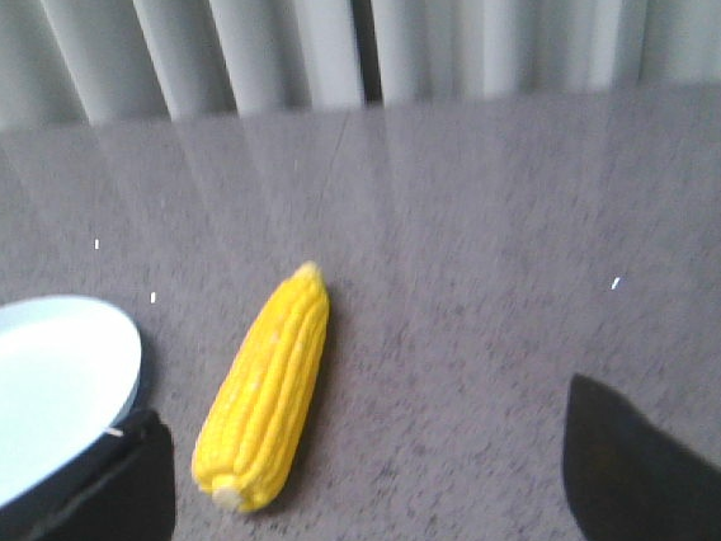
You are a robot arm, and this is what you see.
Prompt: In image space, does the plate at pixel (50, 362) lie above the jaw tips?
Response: Yes.

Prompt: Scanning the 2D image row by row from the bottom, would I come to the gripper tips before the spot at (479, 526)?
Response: No.

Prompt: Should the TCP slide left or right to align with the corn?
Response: Left.

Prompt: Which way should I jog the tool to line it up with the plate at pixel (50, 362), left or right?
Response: Left.

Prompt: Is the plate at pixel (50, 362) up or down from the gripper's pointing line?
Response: Down.

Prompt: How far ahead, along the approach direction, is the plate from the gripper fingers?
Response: About 28.7 cm.

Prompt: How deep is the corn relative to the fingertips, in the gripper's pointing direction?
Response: About 17.1 cm.

